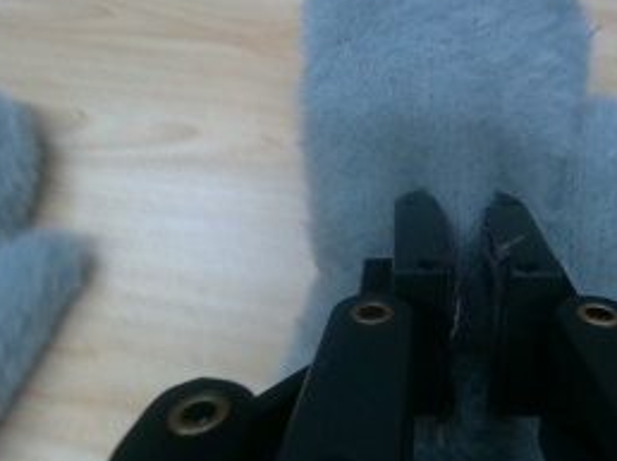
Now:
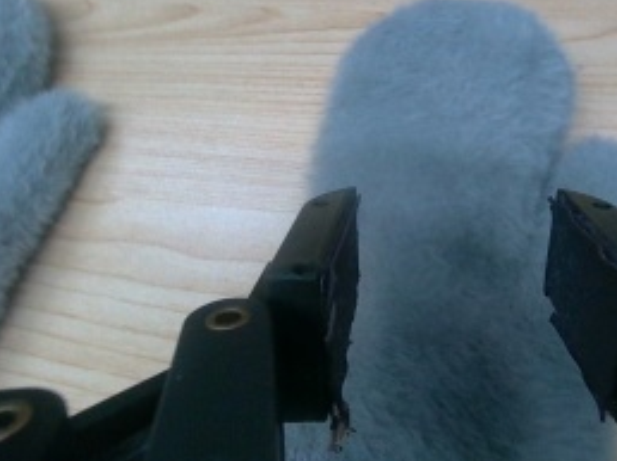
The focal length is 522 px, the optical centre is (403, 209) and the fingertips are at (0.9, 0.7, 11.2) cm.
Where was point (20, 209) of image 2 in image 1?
out of view
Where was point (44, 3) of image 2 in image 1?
[35, 114]
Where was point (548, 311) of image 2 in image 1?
out of view
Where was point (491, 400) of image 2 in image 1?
out of view
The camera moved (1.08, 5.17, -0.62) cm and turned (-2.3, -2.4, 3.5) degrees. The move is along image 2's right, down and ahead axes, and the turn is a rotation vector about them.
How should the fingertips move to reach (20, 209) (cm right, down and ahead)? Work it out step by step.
Same point in image 1: out of view, so can't triangulate
Depth: about 17.1 cm
Right of the camera: about -12.7 cm
Down from the camera: about 0.0 cm
From the fingertips = (right, down, depth) - fingertips = (-12.7, 0.0, 17.1) - (0.9, 0.7, 11.2) = (-13.6, -0.7, 5.9) cm
Would closing now pinch that exact spot? no
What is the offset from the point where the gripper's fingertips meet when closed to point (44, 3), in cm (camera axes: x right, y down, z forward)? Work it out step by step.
Same point in image 1: (35, 114)
Lens distortion: small
Without the rotation = (35, 114) rotated by (2.3, 2.4, -3.5) degrees = (59, 117)
Disparity in y = 117 - 3 = 114 px
Pixels from centre = 117 - 209 = -92 px
Depth = (focal length * move down - pixels from centre * move ahead) / disparity = (522 * 5.17 - (-92) * (-0.62)) / 114 = (2698.74 - 57.04) / 114 = 2641.7 / 114 = 23.2 cm
Right of the camera: about -16.2 cm
Down from the camera: about -9.3 cm
From the fingertips = (right, down, depth) - fingertips = (-16.2, -9.3, 23.2) - (0.9, 0.7, 11.2) = (-17.1, -10.0, 12.0) cm
Would closing now pinch that exact spot? no
